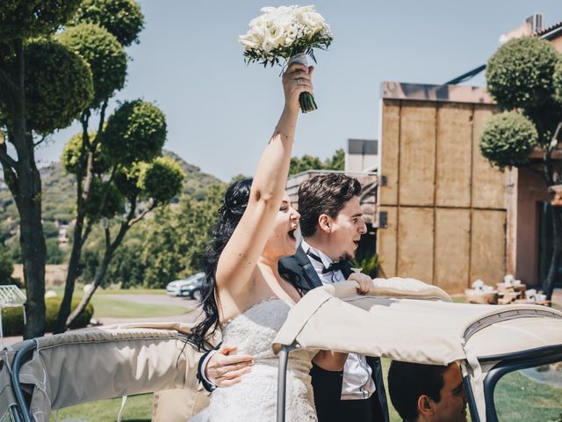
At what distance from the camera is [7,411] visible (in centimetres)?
256

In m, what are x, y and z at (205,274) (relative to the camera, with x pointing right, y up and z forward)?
(-0.32, -0.27, 2.76)

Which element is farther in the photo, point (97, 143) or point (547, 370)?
point (97, 143)

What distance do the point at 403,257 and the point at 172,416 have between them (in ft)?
61.8

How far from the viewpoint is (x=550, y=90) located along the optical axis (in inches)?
632

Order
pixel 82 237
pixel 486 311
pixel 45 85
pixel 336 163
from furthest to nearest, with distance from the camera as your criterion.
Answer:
pixel 336 163, pixel 82 237, pixel 45 85, pixel 486 311

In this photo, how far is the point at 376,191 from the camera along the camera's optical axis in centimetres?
2230

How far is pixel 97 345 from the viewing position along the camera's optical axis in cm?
331

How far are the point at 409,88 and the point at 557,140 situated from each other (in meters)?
6.23

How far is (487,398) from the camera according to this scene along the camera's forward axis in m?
1.94

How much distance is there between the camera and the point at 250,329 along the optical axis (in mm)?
2566

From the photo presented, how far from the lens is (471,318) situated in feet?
7.07

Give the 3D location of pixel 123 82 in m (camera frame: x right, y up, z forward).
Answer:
(-3.17, 2.59, 12.94)

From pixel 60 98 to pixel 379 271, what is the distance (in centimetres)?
1446

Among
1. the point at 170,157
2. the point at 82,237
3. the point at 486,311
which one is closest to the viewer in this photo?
the point at 486,311

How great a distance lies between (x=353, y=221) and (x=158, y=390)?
4.78 feet

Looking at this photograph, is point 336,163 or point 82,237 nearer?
point 82,237

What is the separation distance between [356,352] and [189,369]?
167 centimetres

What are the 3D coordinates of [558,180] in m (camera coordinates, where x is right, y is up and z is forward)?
(7.63, 0.83, 17.66)

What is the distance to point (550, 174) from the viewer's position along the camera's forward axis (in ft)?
54.3

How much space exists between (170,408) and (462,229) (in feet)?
64.7

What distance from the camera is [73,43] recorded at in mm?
11938

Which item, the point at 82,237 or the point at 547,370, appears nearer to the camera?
the point at 547,370
